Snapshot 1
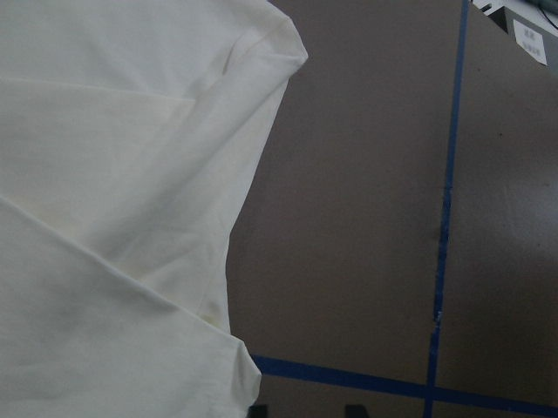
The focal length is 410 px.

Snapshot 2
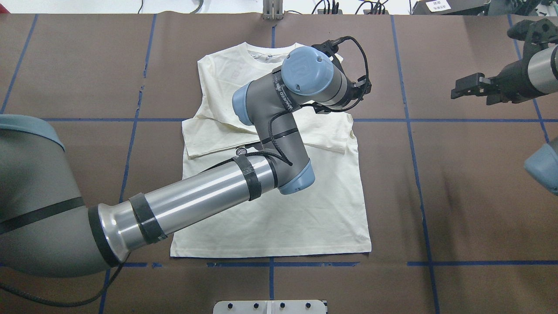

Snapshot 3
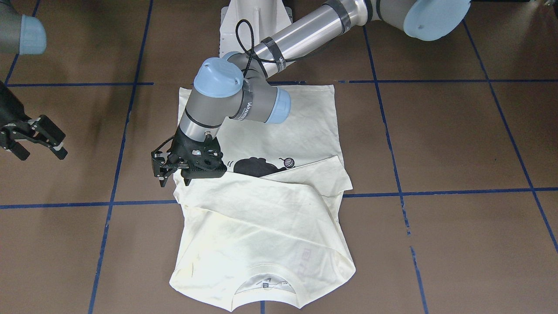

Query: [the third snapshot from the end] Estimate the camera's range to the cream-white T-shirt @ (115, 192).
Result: 21.5 cm
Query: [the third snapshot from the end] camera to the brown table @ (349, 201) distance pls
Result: 30.8 cm
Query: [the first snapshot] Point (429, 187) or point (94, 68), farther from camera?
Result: point (429, 187)
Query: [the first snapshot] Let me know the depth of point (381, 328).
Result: 30.3 cm
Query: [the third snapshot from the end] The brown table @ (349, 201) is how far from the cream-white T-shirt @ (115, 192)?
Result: 16.8 cm
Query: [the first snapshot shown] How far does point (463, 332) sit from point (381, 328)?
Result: 9.8 cm
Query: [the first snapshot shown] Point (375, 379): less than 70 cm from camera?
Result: yes
